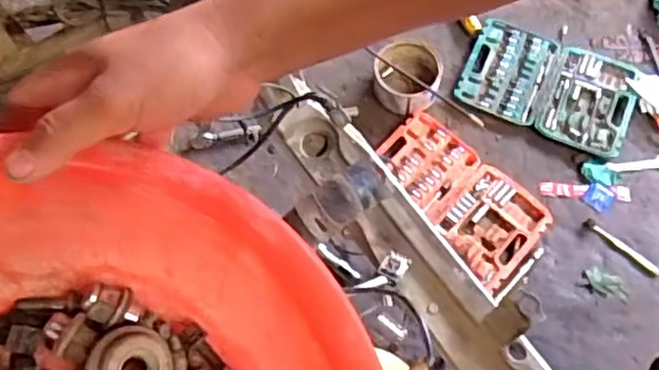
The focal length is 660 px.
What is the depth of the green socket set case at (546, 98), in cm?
160.3
